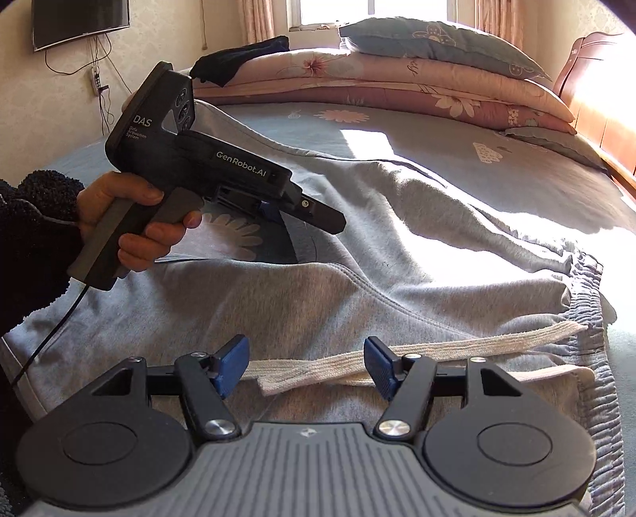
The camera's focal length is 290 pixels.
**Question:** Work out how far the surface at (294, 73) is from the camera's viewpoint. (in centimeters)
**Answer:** 85.1 centimeters or so.

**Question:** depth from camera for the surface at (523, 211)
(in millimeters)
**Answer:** 349 millimeters.

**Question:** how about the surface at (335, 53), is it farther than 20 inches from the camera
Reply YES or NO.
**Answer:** YES

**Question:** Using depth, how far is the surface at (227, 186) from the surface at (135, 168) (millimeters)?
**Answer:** That's roughly 72 millimeters.

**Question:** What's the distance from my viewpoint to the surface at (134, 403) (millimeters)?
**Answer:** That's 59 millimeters.

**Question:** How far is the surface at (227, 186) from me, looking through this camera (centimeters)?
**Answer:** 19.9 centimeters, roughly.

